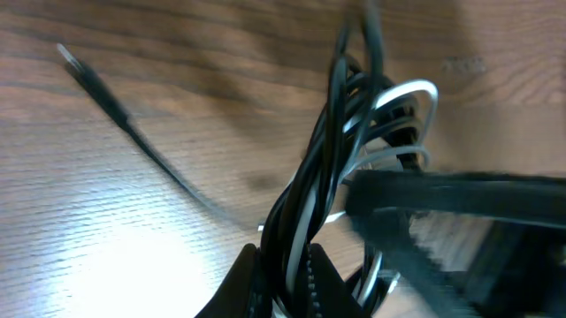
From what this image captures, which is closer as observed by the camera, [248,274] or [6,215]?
[248,274]

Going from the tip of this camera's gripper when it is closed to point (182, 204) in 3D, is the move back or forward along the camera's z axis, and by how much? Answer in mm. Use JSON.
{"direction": "forward", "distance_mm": 102}

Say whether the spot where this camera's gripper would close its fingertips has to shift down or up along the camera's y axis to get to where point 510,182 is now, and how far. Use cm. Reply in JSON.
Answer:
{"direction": "up", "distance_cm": 2.7}

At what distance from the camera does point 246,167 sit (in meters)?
0.215

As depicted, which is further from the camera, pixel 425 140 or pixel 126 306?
pixel 425 140

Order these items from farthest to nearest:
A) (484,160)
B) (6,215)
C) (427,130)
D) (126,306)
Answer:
1. (484,160)
2. (427,130)
3. (126,306)
4. (6,215)

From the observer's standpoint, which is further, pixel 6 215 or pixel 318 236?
pixel 318 236

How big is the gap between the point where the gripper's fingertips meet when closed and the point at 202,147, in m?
0.123

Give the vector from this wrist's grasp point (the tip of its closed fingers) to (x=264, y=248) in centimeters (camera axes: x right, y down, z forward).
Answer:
(-0.5, -0.7, -0.9)

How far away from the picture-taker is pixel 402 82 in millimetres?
278

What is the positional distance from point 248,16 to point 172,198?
0.441 feet

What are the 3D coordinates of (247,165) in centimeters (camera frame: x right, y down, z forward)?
(-2.8, 0.5, 21.5)

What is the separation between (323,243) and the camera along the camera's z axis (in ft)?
0.873

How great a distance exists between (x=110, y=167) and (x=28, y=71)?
0.062 metres

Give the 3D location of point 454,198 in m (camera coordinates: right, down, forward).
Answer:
(0.050, 0.012, 0.084)

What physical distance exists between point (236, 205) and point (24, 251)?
12.5cm

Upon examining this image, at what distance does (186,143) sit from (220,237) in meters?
0.075

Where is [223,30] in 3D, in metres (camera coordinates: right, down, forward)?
(-0.041, -0.085, 0.189)

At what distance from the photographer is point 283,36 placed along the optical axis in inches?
8.29

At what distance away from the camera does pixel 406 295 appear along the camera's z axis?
34.4 centimetres

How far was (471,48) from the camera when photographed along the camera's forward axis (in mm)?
321

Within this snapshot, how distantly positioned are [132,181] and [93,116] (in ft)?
0.145

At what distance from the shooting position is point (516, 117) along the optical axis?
15.64 inches

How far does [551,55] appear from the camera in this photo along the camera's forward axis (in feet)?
1.358

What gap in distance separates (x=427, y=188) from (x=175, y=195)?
0.159 meters

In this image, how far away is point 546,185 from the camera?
73 millimetres

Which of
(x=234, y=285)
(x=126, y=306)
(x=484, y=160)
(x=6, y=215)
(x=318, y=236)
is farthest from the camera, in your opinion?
(x=484, y=160)
